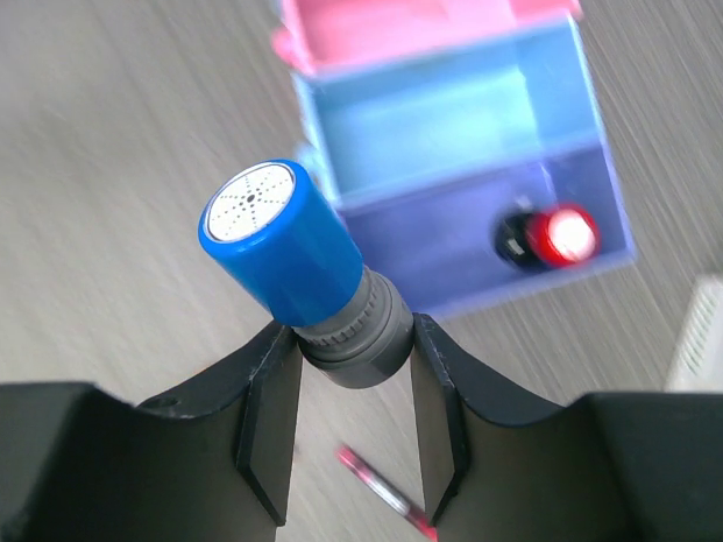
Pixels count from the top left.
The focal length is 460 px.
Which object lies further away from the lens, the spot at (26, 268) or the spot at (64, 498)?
the spot at (26, 268)

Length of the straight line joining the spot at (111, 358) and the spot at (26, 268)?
0.086 m

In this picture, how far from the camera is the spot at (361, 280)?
0.112 m

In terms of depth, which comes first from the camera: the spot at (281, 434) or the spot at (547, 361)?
the spot at (281, 434)

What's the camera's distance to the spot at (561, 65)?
0.282 m

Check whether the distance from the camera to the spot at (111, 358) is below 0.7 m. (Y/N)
Y

